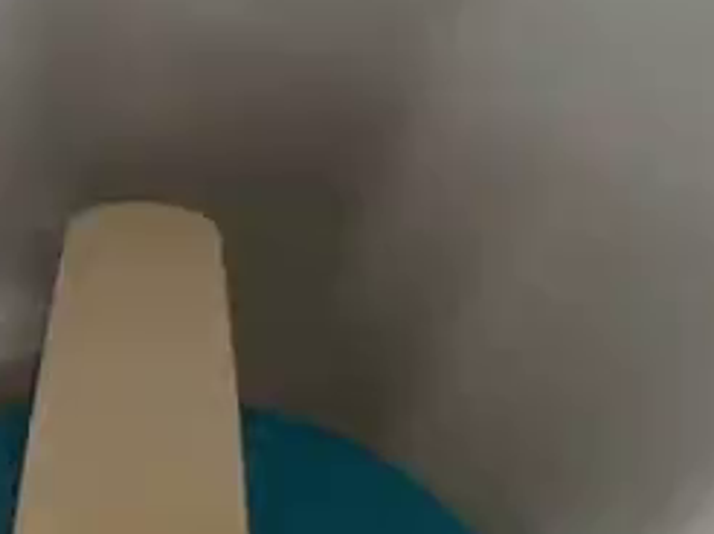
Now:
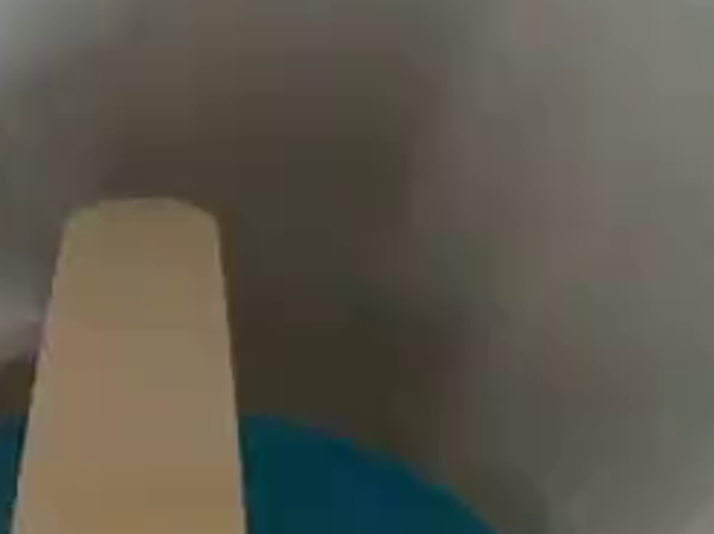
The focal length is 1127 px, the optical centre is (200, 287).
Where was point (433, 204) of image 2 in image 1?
[517, 3]
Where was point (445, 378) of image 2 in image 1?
[504, 217]
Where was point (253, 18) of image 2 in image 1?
out of view
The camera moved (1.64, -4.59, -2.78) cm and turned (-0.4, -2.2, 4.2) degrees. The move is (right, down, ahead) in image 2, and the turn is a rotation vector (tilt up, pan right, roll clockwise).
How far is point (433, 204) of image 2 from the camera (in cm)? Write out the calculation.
Match in image 1: (517, 3)
Lens distortion: small
Corrected for the turn = (517, 3) rotated by (0.4, 2.2, -4.2) degrees = (542, -33)
Disparity in y = -33 - 204 = -237 px
Pixels from centre = -33 - 287 = -320 px
Depth = (focal length · move down - pixels from centre · move ahead) / disparity = (1127 · (-4.59) - (-320) · (-2.78)) / (-237) = (-5172.93 - 889.6) / (-237) = -6062.53 / (-237) = 25.6 cm
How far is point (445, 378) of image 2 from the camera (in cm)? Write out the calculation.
Match in image 1: (504, 217)
Lens distortion: small
Corrected for the turn = (504, 217) rotated by (0.4, 2.2, -4.2) degrees = (545, 184)
Disparity in y = 184 - 378 = -194 px
Pixels from centre = 184 - 287 = -103 px
Depth = (focal length · move down - pixels from centre · move ahead) / disparity = (1127 · (-4.59) - (-103) · (-2.78)) / (-194) = (-5172.93 - 286.34) / (-194) = -5459.27 / (-194) = 28.1 cm
